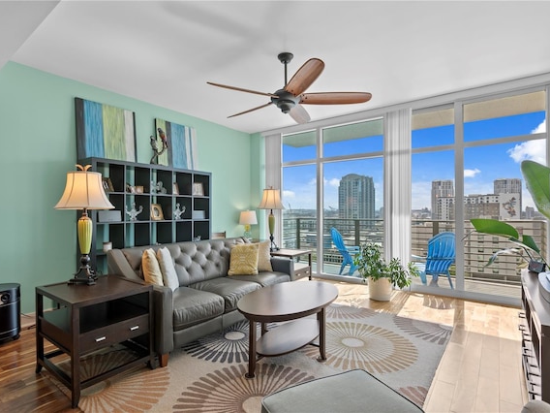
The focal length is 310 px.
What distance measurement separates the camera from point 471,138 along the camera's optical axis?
430 centimetres

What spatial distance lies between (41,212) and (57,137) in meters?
0.87

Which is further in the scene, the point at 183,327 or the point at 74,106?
the point at 74,106

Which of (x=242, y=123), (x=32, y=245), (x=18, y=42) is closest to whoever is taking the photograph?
(x=18, y=42)

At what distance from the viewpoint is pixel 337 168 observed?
549 centimetres

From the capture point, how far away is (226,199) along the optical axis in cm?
572

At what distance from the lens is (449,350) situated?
275 cm

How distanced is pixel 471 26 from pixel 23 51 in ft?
13.4

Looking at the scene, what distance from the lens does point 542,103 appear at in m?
3.89

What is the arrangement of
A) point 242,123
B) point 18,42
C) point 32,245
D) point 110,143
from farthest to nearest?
point 242,123 > point 110,143 > point 32,245 > point 18,42

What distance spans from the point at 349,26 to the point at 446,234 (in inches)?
125

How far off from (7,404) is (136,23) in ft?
9.45

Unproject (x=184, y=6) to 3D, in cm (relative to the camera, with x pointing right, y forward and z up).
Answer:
(-69, 235, 152)

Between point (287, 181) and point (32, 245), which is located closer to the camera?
point (32, 245)

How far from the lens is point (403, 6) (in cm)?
241

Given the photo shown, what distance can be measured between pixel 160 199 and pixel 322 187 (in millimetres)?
2787

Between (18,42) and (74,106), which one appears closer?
(18,42)

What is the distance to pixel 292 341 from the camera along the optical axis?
2.55 meters

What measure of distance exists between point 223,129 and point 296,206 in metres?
1.97

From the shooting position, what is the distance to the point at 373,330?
10.4 feet

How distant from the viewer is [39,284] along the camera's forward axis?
3.31m

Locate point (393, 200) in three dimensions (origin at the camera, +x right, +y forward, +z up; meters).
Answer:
(1.79, 4.78, 0.09)

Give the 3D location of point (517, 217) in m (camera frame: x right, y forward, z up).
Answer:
(3.04, 4.03, -0.14)
